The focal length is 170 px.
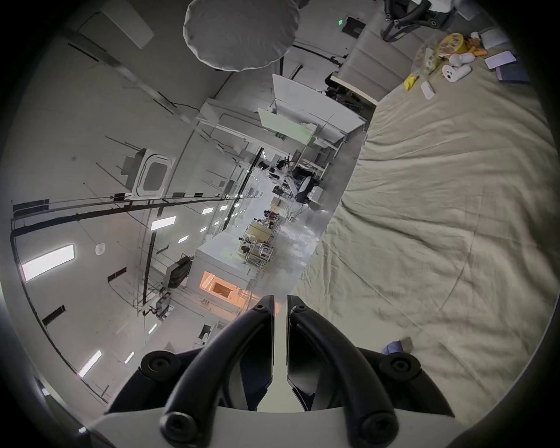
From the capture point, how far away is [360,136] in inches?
95.98

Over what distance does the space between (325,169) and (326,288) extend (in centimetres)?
341.9

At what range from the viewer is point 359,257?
530mm

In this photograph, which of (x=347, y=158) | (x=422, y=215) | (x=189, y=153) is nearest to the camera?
(x=422, y=215)

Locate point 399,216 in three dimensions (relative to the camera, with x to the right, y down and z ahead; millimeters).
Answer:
(359, -26, 418)

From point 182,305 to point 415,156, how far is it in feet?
27.676

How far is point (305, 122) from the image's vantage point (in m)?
3.385

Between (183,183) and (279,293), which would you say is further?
(183,183)

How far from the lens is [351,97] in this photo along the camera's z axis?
269.7cm

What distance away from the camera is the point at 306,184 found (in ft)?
12.437

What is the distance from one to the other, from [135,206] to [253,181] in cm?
502.6

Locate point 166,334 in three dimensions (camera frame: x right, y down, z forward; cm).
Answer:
(-454.5, 438.3, 467.4)

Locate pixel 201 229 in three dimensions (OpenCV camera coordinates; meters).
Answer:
(-3.792, 0.251, 7.470)

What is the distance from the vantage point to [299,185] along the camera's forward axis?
4090 mm

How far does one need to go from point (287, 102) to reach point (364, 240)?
11.108ft

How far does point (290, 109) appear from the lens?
9.927ft

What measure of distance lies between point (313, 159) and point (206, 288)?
6.846 meters

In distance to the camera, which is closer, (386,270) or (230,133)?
(386,270)

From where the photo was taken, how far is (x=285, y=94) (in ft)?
8.080

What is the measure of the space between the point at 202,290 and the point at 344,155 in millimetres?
7405

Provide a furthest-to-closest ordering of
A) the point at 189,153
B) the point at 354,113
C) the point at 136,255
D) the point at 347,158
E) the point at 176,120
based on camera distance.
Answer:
1. the point at 189,153
2. the point at 136,255
3. the point at 176,120
4. the point at 347,158
5. the point at 354,113

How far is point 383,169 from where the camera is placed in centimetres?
58.9

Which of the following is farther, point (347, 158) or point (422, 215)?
point (347, 158)
